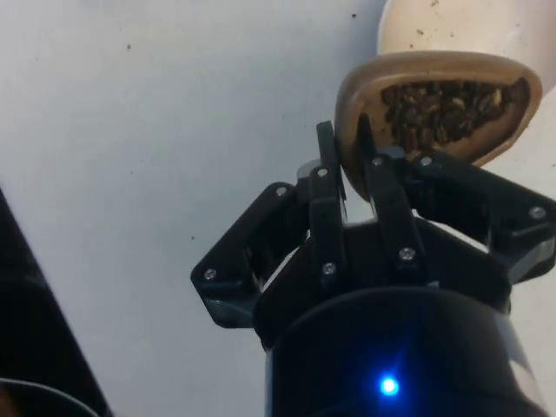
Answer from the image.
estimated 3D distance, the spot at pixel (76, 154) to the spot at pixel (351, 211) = 10 in
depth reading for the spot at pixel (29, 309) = 25 in
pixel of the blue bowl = can't see any blue bowl
